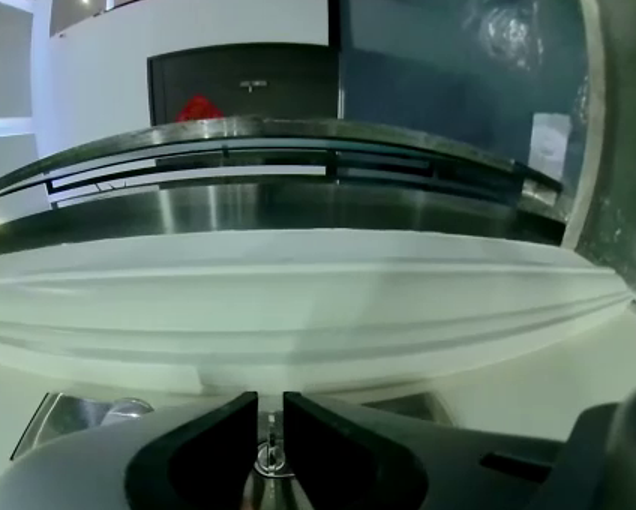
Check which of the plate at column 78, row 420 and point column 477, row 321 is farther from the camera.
point column 477, row 321
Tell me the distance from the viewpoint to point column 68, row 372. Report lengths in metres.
0.10
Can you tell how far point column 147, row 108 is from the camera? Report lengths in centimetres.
220
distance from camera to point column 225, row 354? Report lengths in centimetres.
14
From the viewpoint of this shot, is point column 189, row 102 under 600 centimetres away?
yes
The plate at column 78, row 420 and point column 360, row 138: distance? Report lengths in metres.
0.56
